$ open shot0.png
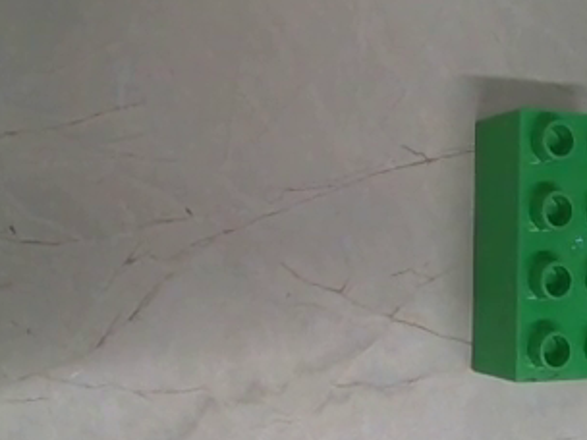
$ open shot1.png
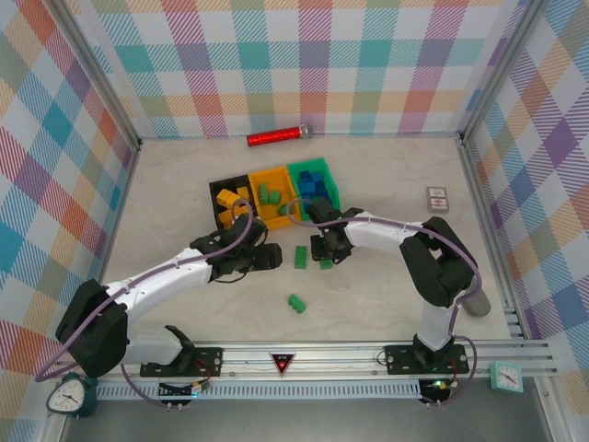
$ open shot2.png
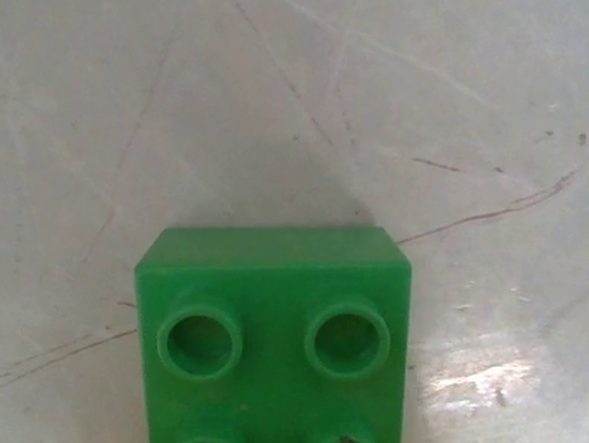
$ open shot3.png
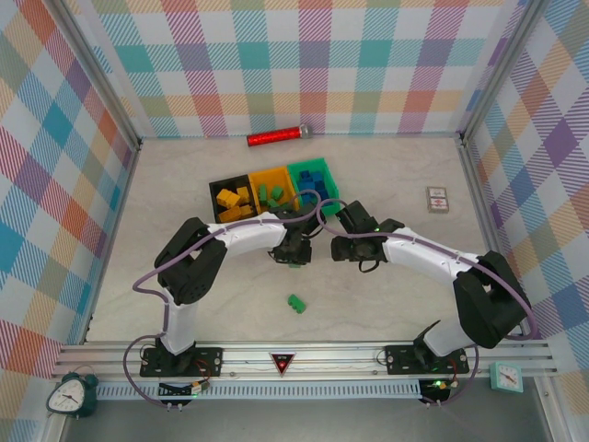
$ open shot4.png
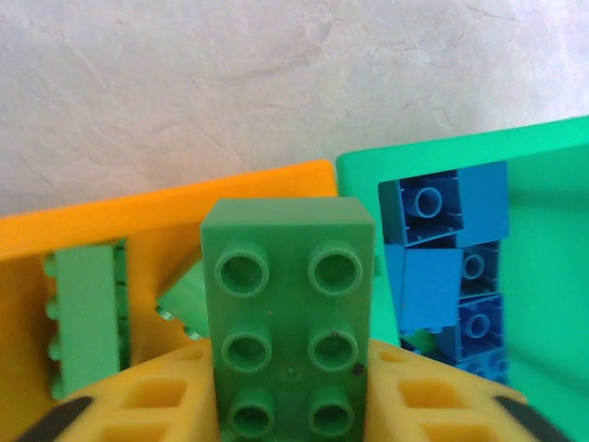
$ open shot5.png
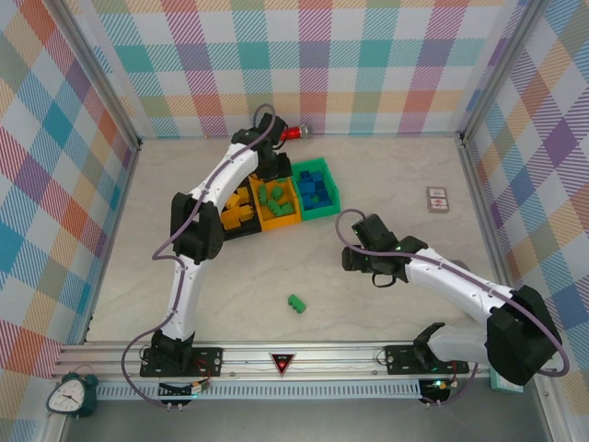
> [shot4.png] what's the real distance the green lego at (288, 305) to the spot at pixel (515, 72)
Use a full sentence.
Measured in 3D, the distance from the green lego at (288, 305) to the spot at pixel (515, 72) is 9 in.
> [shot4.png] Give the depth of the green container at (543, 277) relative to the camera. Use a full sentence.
Along the camera's viewing axis, the green container at (543, 277) is 7 in out.
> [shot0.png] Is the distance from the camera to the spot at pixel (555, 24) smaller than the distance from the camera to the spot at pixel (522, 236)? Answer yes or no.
no
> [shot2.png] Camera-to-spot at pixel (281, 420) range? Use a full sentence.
The spot at pixel (281, 420) lies at roughly 3 in from the camera.
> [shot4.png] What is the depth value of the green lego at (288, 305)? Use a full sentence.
By my estimate, the green lego at (288, 305) is 3 in from the camera.
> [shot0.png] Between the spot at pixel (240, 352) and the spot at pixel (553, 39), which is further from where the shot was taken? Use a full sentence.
Between the spot at pixel (240, 352) and the spot at pixel (553, 39), the one that lies farther from the camera is the spot at pixel (553, 39).
